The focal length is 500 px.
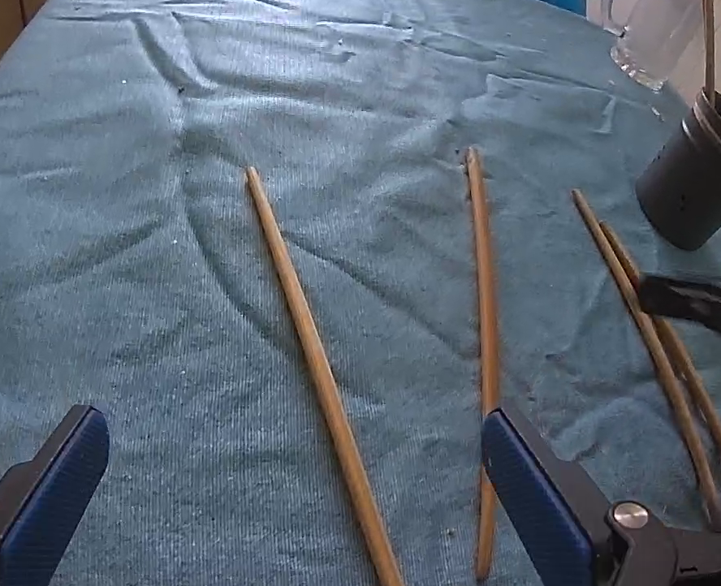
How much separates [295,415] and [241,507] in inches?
1.62

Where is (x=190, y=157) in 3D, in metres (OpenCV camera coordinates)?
(-0.087, -0.070, 0.239)

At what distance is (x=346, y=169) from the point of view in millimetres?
264

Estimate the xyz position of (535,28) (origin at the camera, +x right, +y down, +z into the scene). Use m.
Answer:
(0.202, -0.286, 0.471)

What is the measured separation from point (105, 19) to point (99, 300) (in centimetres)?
24.3

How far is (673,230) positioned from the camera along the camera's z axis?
1.043 feet

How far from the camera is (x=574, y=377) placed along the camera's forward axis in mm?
233

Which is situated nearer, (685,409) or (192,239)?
(192,239)

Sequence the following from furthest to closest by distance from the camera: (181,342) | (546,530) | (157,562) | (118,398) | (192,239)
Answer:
(192,239)
(181,342)
(118,398)
(157,562)
(546,530)

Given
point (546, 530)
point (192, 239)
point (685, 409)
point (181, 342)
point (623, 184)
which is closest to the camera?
point (546, 530)

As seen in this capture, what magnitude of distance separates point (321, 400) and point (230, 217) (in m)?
0.10

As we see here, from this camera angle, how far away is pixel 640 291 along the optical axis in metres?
0.21

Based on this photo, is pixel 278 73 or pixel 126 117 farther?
pixel 278 73

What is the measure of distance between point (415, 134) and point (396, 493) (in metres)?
0.21

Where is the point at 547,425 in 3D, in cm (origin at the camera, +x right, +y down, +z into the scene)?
(8.7, 6.1, 21.4)

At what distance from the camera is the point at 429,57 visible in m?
0.36

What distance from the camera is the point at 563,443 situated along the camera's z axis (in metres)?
0.21

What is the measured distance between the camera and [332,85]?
30.4 cm

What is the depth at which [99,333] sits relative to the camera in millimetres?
177

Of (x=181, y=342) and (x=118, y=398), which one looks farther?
(x=181, y=342)

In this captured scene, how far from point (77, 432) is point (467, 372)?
16.5 centimetres

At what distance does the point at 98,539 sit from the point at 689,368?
0.31 m

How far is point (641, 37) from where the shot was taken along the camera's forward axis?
46.1cm
